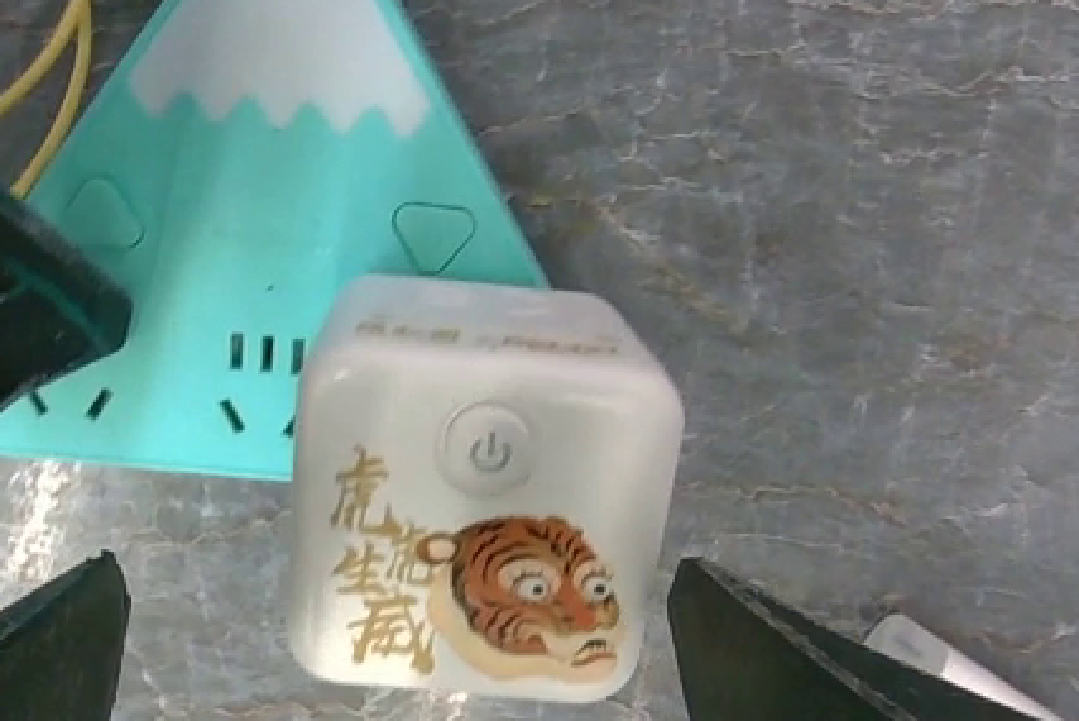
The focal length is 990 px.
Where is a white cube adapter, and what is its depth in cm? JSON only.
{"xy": [478, 494], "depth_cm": 15.0}
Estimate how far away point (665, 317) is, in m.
0.238
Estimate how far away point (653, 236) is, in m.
0.234
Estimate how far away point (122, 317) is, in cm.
19.5
